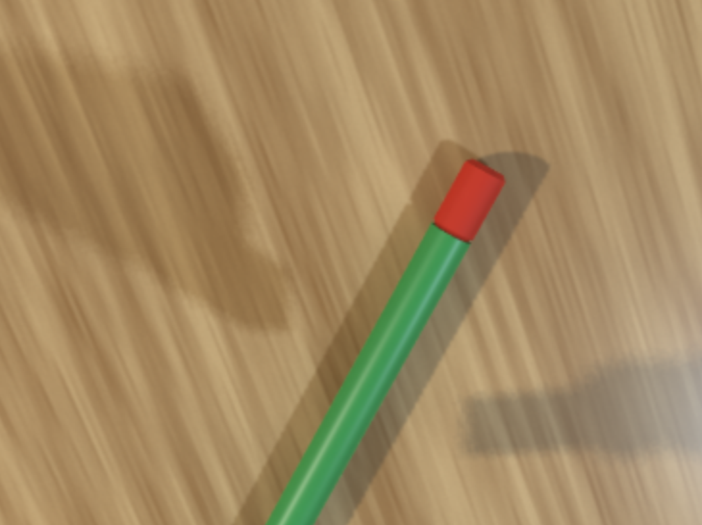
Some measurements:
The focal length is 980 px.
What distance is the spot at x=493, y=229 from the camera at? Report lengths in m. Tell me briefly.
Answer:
The camera is 0.196 m from the spot at x=493, y=229.
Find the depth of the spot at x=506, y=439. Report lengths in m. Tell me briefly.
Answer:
Roughly 0.206 m.
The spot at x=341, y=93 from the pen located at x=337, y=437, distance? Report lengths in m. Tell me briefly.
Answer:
~0.068 m
